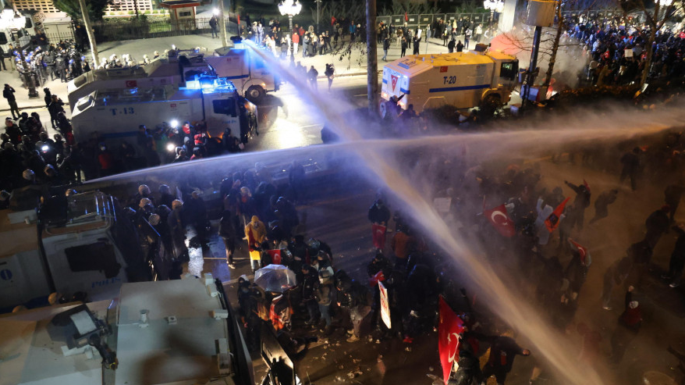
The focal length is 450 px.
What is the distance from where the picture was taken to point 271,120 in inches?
736

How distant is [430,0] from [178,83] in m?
35.3

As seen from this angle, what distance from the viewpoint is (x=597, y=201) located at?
10.4 metres

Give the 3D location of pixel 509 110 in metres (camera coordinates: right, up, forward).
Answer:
(5.70, 2.79, 15.26)

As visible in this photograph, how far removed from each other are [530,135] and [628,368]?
31.1 feet

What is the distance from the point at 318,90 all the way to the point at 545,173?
12885 mm

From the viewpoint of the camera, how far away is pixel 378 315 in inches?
291

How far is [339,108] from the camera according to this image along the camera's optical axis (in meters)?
20.0

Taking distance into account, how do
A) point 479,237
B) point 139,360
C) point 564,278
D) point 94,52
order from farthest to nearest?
1. point 94,52
2. point 479,237
3. point 564,278
4. point 139,360

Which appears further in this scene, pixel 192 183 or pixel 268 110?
pixel 268 110

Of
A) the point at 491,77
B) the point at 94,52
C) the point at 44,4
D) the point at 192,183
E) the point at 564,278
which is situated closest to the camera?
the point at 564,278

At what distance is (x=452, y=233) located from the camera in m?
9.86

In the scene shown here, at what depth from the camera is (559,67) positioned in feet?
83.9

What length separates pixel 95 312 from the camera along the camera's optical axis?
15.1 feet

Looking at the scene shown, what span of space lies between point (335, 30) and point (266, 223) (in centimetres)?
2421

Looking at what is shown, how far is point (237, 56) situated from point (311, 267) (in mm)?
14876

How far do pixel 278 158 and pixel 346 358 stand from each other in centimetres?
795

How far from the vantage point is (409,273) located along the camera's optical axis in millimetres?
7046

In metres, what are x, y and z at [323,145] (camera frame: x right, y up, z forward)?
(-0.58, 1.43, 13.76)

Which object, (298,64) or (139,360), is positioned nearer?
(139,360)

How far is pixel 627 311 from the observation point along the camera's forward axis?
23.7ft

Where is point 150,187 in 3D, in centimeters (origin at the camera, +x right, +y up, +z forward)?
(-482, 14, 1145)

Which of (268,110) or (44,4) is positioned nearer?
(268,110)
